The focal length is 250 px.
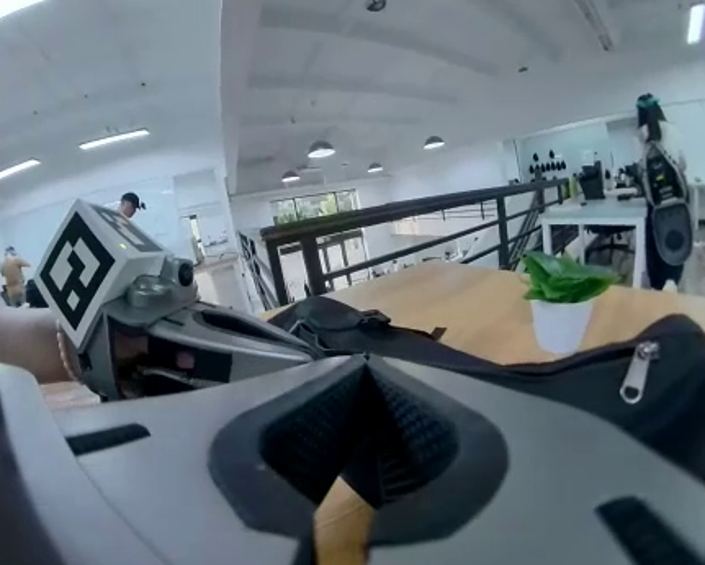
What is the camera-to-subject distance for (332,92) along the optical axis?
4072mm

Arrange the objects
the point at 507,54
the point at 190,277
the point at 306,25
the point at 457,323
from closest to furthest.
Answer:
the point at 190,277 → the point at 457,323 → the point at 306,25 → the point at 507,54

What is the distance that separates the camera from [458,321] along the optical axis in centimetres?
51.6

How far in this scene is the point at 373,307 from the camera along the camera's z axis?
69.1 cm

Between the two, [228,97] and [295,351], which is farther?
[228,97]

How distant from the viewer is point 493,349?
1.301 feet

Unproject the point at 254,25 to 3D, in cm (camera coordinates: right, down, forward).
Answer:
(-57.9, -138.0, 87.1)

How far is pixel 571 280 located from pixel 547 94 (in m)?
6.381

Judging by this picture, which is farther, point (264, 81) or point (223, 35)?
point (264, 81)

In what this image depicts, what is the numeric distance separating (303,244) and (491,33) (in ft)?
15.507

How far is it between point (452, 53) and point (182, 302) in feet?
17.344

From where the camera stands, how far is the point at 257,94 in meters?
3.631

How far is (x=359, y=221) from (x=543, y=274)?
75.9 cm

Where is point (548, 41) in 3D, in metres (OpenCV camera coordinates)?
(3.518, -4.116, 2.311)

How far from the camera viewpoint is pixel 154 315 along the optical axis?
5.25 inches

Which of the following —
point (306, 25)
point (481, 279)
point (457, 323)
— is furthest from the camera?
point (306, 25)

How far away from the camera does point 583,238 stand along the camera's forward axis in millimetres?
2081

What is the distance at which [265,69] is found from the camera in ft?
9.828

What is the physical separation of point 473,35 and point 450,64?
913 millimetres

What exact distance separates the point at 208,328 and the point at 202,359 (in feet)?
0.075

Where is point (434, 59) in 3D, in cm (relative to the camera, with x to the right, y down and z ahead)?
(147.5, -398.9, 322.7)

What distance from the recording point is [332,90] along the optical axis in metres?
4.017

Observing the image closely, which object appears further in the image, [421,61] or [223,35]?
[421,61]
